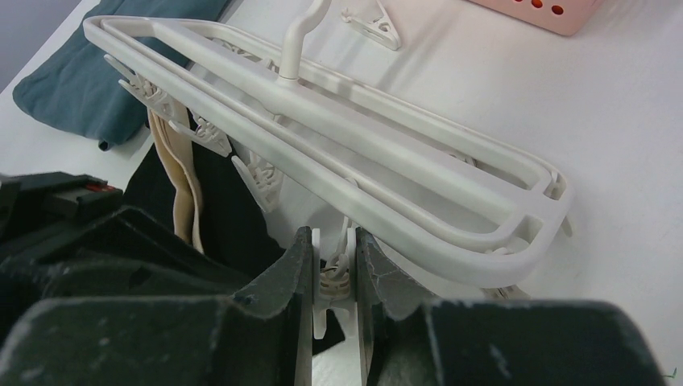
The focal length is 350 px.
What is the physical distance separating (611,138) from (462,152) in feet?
0.308

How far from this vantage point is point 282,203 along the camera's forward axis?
11.12 inches

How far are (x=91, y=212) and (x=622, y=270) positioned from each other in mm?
269

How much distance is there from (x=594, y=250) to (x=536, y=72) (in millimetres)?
131

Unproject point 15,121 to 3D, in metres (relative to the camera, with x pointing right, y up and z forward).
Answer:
(-0.420, 0.094, 0.448)

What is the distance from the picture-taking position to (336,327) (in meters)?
0.234

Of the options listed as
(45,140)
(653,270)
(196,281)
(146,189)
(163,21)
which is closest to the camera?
(196,281)

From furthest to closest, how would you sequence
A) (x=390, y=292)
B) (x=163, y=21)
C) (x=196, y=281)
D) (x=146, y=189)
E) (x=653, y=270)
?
(x=146, y=189), (x=163, y=21), (x=653, y=270), (x=196, y=281), (x=390, y=292)

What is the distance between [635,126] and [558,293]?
0.118m

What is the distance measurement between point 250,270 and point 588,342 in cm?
24.5

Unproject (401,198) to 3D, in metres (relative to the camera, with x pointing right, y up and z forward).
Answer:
(0.025, -0.002, 0.140)

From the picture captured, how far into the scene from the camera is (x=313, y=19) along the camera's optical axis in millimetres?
218

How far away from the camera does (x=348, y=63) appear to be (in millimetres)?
309

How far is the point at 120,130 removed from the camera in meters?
0.351

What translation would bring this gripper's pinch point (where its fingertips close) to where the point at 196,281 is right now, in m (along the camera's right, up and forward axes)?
(-0.059, -0.020, -0.002)

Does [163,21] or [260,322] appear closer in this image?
[260,322]

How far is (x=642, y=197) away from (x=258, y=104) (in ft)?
0.858

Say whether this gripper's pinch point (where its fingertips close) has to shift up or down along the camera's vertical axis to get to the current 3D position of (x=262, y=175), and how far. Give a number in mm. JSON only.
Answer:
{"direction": "up", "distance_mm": 28}

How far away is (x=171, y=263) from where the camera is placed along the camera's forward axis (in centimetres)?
16.8

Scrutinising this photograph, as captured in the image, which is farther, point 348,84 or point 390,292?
point 348,84

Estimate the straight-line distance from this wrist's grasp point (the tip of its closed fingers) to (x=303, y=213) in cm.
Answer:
12.7

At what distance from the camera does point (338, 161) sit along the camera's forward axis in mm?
156

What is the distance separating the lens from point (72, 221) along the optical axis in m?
0.129

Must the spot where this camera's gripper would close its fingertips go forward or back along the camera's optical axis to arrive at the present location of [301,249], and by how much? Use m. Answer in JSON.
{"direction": "back", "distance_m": 0.036}

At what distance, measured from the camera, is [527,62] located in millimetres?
256

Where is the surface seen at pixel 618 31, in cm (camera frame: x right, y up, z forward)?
(19.5, 11.4, 24.2)

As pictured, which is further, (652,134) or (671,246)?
(652,134)
